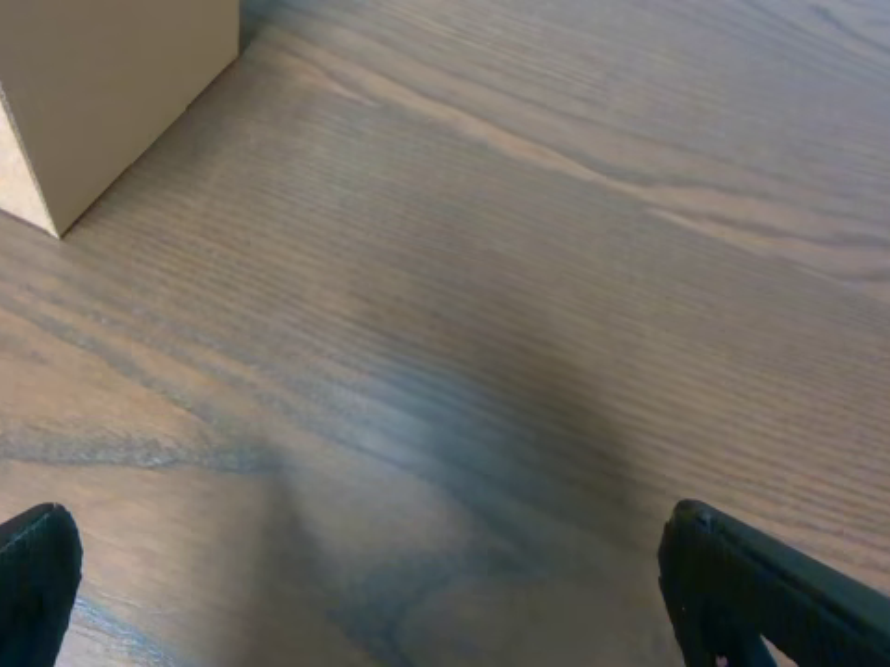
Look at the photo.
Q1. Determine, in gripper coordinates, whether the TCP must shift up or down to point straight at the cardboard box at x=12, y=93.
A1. Up.

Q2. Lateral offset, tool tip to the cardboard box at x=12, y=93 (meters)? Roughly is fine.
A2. 0.10 meters to the left.

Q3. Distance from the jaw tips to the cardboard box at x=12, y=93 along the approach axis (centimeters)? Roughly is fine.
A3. 11 centimeters.

